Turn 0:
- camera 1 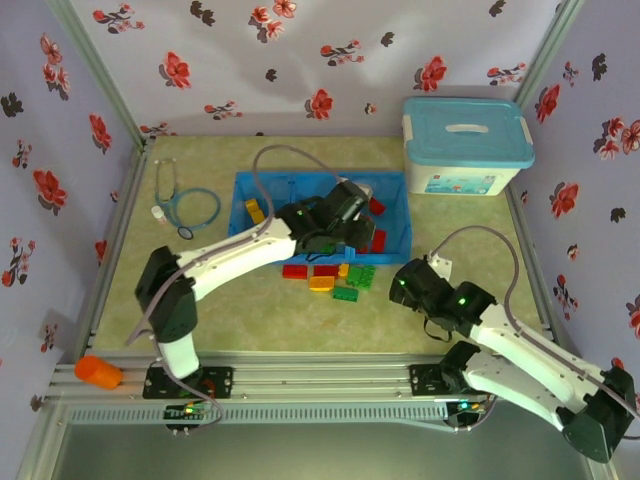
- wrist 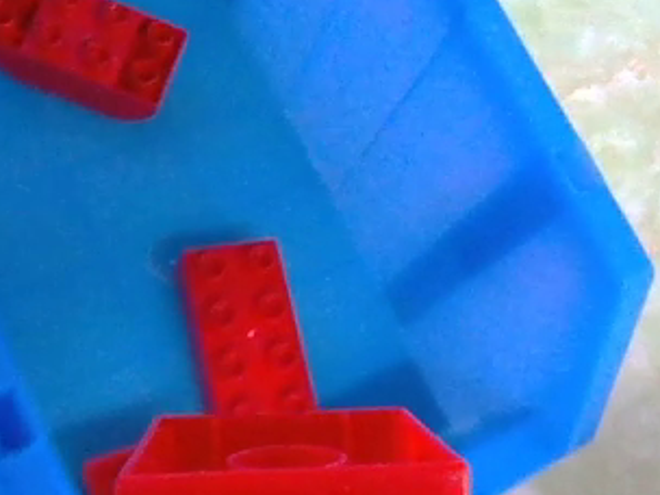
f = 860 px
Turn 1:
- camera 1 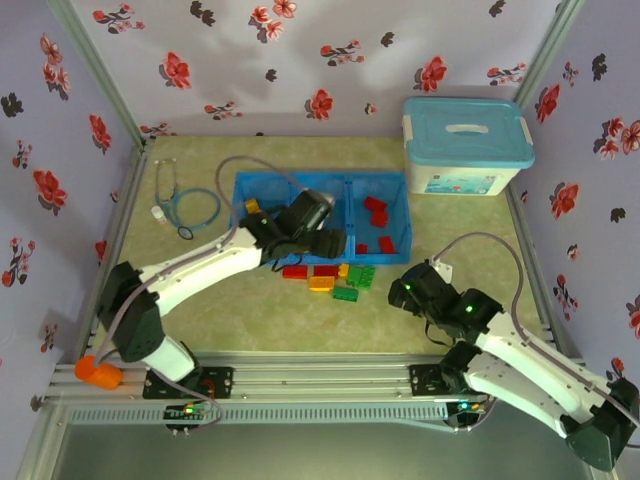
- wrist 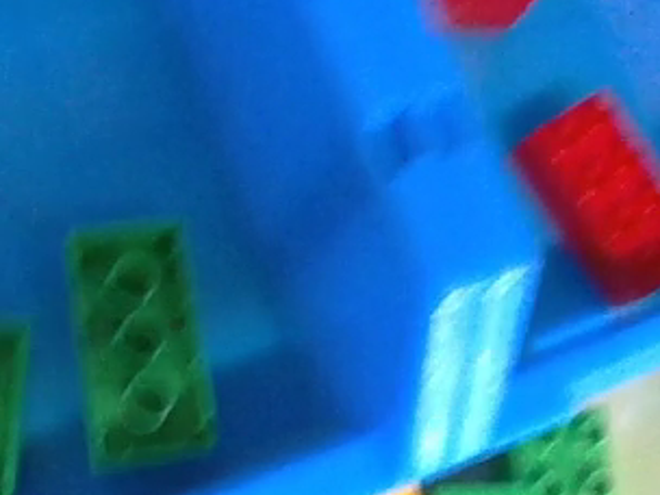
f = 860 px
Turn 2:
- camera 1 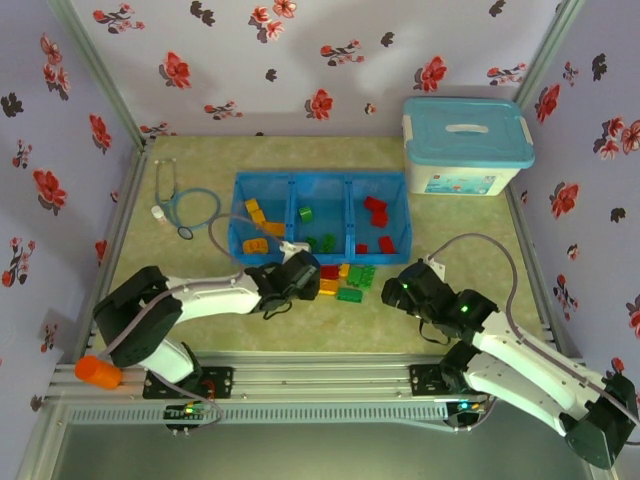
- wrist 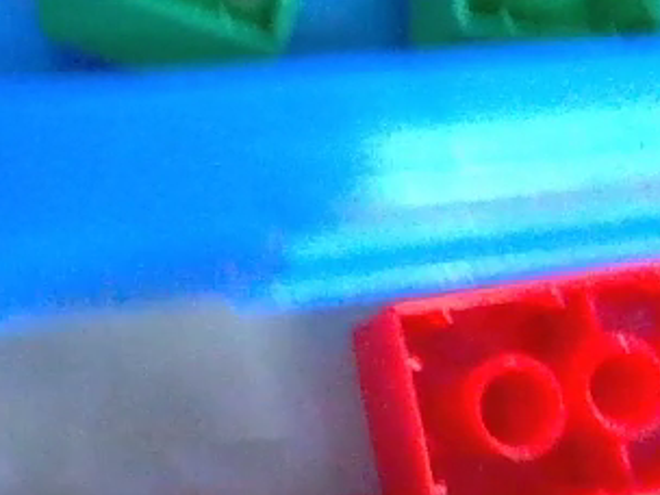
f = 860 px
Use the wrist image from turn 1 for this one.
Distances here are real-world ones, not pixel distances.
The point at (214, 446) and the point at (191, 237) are 64 mm apart.
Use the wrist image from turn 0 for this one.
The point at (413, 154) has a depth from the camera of 261 mm.
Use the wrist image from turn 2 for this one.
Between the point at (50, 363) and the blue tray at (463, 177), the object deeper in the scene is the point at (50, 363).
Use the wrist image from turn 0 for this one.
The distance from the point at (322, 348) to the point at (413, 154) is 75 mm.
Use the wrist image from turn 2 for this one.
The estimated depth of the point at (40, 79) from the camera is 125 mm.
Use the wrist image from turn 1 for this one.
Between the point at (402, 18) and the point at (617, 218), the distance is 137 mm.
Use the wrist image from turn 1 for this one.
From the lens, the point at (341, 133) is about 177 mm away.
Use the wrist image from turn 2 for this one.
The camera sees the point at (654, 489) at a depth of 114 mm.
